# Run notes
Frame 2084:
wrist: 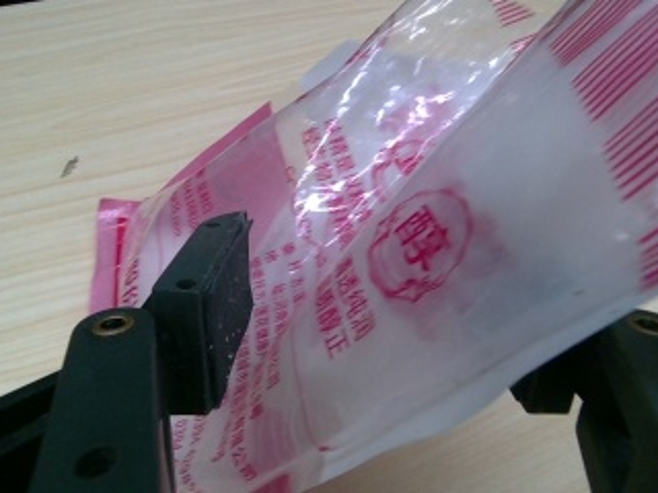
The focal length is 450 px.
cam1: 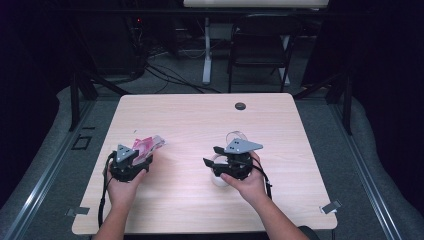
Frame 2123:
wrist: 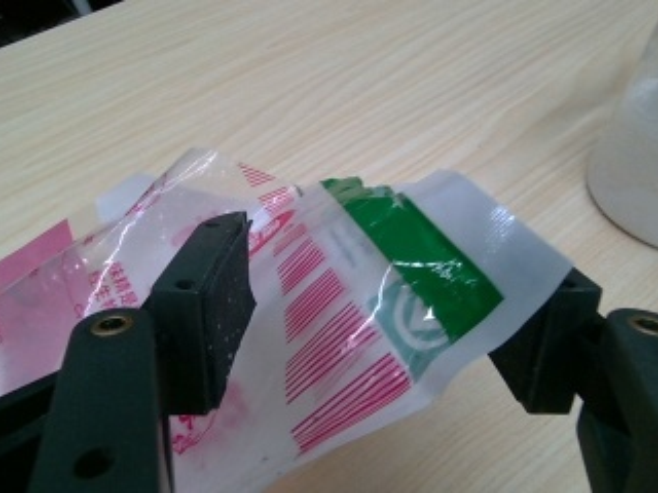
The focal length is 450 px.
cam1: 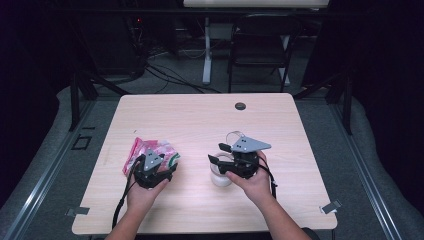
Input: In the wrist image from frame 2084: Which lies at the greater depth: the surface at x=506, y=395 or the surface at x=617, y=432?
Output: the surface at x=506, y=395
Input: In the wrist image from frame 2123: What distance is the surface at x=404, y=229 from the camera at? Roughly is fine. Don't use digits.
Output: nine centimetres
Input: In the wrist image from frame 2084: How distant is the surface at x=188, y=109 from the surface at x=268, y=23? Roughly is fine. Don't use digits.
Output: eleven centimetres
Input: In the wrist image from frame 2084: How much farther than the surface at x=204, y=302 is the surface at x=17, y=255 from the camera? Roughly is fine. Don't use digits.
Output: twelve centimetres
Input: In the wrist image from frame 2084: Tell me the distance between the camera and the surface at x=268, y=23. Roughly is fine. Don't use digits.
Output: thirty-three centimetres
